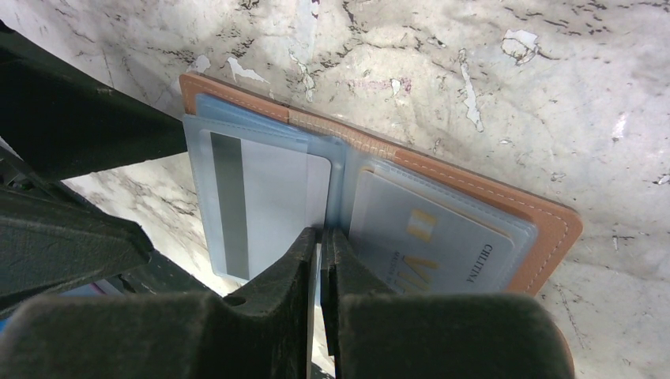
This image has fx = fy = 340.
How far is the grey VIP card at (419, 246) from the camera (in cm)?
12.2
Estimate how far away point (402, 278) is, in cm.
13.7
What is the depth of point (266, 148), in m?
0.14
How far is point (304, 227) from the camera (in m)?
0.15
